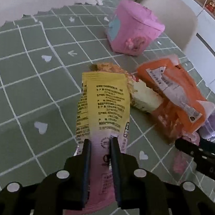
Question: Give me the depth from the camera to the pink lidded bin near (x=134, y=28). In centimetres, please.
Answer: 24.2

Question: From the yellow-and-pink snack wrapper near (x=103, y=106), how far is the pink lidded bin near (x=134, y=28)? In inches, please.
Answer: 7.1

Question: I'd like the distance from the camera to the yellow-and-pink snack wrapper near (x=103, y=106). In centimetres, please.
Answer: 12.8

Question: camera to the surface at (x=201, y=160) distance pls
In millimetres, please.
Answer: 168

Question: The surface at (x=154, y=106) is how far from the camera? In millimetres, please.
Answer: 229

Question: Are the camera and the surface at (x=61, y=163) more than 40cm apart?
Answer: No.

